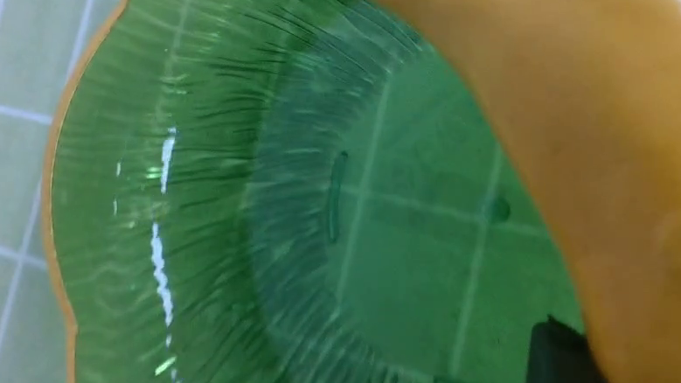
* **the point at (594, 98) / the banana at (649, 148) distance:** 0.7 centimetres
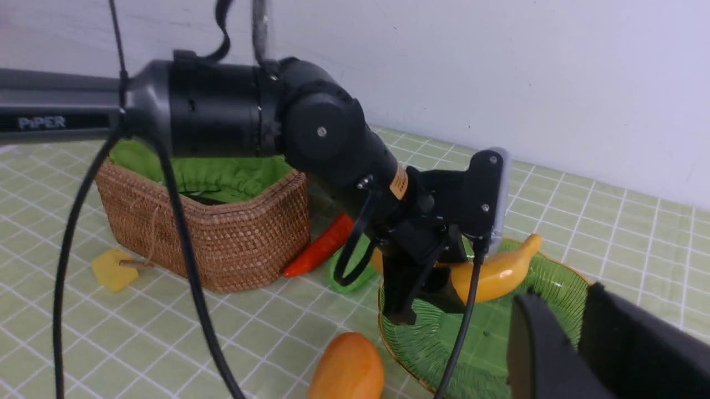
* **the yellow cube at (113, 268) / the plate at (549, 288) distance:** 52.4 centimetres
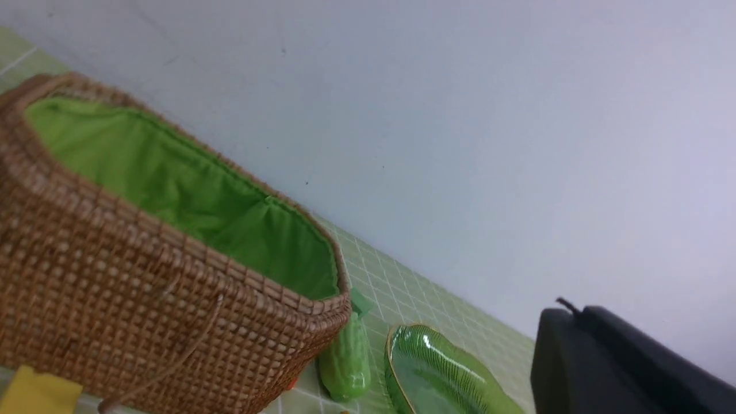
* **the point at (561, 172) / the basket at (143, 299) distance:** 78.4 centimetres
